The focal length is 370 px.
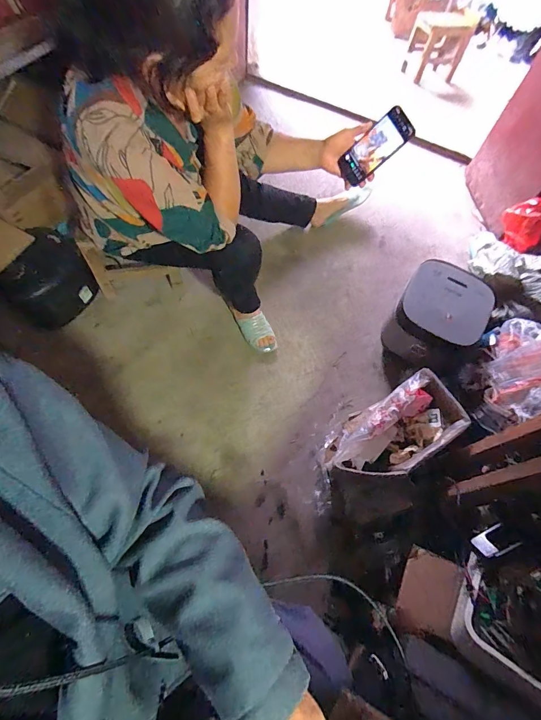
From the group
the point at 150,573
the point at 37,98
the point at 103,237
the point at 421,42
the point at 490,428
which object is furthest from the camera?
the point at 421,42

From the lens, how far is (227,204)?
33.91 inches

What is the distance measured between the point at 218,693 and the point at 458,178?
6.635 ft

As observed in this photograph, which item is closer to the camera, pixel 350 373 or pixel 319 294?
pixel 350 373

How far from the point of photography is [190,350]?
1.244 metres

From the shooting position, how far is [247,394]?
1.183 m

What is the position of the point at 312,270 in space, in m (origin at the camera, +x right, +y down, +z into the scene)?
(0.165, -0.357, 1.455)

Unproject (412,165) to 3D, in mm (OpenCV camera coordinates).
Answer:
(656, -899, 1692)

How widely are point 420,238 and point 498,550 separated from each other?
125.1 cm

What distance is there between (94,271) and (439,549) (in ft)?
4.098

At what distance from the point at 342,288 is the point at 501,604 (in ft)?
3.460

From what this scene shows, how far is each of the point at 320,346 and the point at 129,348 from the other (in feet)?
2.125

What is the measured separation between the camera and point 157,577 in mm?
307

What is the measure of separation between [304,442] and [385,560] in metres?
0.375

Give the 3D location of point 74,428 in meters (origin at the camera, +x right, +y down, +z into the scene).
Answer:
(-0.151, 0.053, 0.283)

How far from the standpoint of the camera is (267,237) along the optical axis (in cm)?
148.8

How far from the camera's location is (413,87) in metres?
2.194

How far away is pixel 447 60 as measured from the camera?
2.141 m

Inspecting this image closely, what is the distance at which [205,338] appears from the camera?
126.4 cm

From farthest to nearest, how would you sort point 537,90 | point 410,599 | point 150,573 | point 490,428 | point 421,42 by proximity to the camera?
point 421,42 → point 537,90 → point 490,428 → point 410,599 → point 150,573

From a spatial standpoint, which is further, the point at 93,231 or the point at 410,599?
the point at 93,231

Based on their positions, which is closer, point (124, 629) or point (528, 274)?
point (124, 629)

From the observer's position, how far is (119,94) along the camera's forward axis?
1.917 feet
